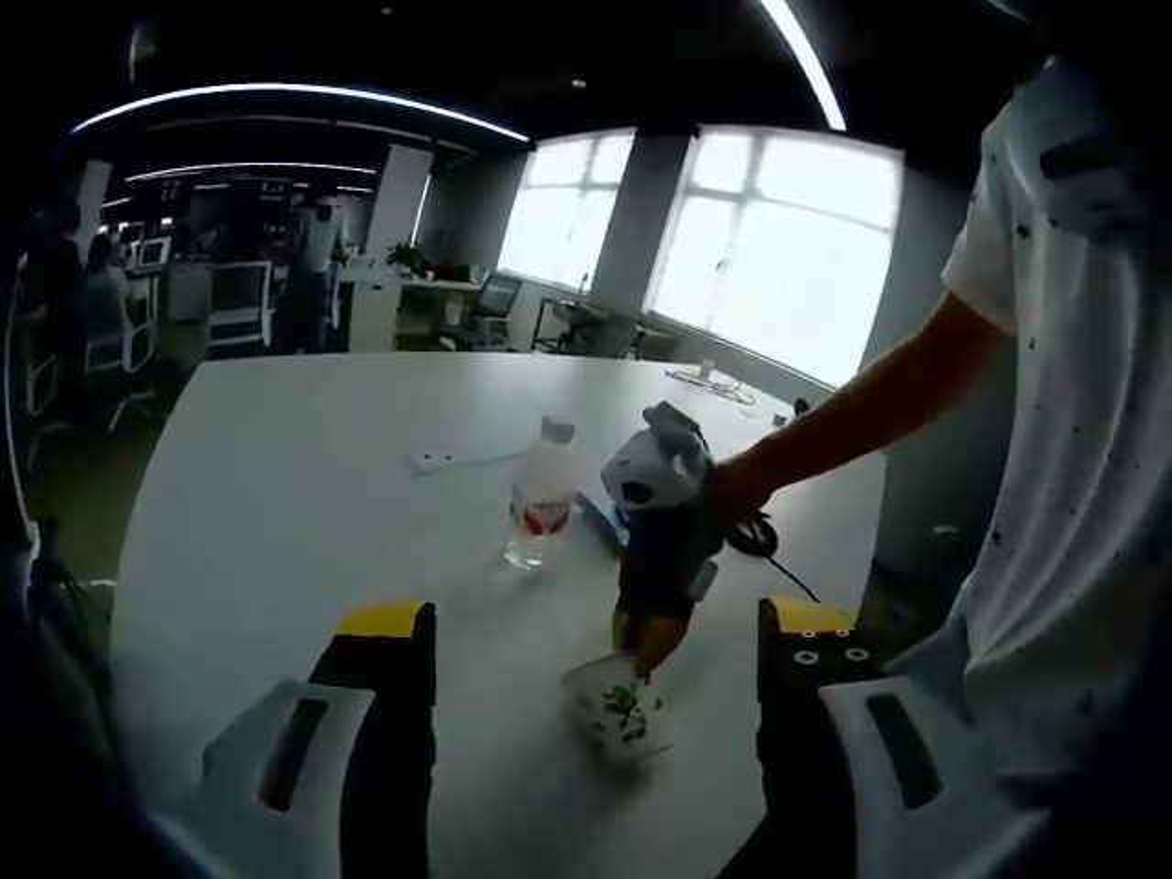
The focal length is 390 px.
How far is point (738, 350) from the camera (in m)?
2.57
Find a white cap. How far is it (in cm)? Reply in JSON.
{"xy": [555, 431], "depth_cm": 34.1}
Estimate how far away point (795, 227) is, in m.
2.13
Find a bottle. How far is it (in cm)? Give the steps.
Location: (542, 484)
Edges: (513, 488), (571, 503)
Size in the image = sqrt((571 - 513)**2 + (503 - 488)**2) = 60 px
Actual size ~ 5.8 cm
Distance from the camera = focal length * actual size / size in the image = 390 * 5.8 / 60 = 37.7 cm
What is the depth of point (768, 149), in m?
2.11
